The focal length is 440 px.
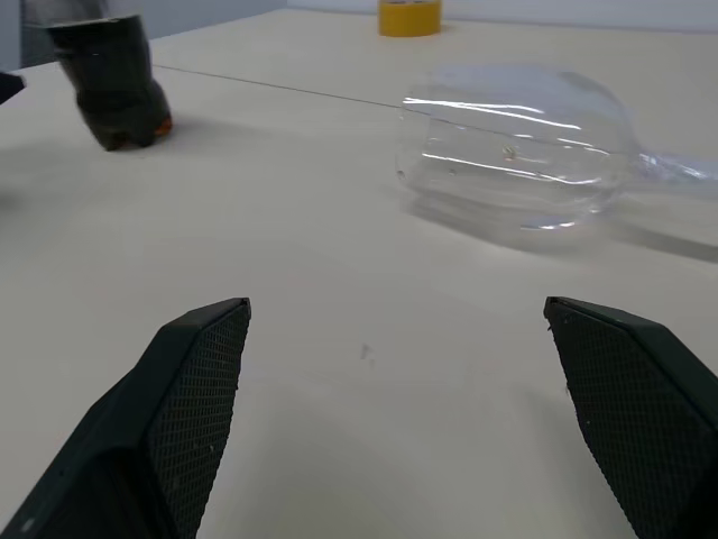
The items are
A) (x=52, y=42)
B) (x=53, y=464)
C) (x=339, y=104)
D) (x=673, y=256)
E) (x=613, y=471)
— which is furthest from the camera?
(x=339, y=104)

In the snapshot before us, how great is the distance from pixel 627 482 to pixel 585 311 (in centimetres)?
3.1

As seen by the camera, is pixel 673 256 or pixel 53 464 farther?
pixel 673 256

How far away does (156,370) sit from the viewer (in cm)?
6.5

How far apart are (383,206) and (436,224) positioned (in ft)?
0.108

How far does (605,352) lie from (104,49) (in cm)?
33.6

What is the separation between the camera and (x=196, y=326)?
7.6 cm

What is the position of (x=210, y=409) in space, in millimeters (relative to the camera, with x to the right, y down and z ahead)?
(-24, 24, 75)

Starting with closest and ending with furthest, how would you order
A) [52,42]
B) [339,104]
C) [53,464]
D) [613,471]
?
[53,464]
[613,471]
[52,42]
[339,104]

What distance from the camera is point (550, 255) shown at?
0.651ft

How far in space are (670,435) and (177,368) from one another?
7.3cm

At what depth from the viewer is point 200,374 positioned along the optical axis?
0.071 m

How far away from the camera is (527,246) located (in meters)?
0.205

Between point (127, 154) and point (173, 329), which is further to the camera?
point (127, 154)

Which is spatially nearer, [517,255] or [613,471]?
[613,471]

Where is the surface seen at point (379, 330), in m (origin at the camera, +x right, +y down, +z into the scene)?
(0.011, 0.023, 0.169)

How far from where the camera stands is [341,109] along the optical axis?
0.378 metres

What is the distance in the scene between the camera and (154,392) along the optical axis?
61 millimetres

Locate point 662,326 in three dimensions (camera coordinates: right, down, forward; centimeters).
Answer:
(5.4, 0.9, 7.5)

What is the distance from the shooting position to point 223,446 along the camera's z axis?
0.268 feet

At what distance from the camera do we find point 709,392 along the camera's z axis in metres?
0.061

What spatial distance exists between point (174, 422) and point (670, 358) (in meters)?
0.075
